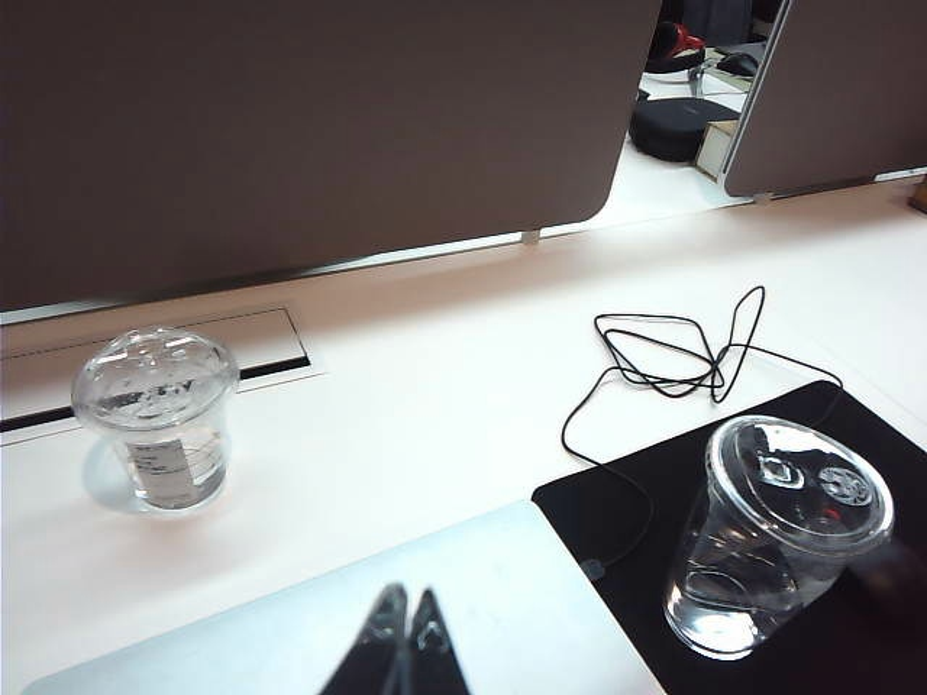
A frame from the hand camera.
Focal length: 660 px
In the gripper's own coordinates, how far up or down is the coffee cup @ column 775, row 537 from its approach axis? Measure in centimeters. Move 16.2 centimeters down.
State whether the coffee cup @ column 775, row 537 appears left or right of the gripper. Right, no doubt.
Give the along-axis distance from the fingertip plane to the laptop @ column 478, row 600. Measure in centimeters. Looks like 22.6 centimeters.
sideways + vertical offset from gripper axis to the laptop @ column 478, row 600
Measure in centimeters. It's 0.9 centimeters right and 26.5 centimeters down in the gripper's frame.
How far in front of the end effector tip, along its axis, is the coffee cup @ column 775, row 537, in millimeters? 178 millimeters.
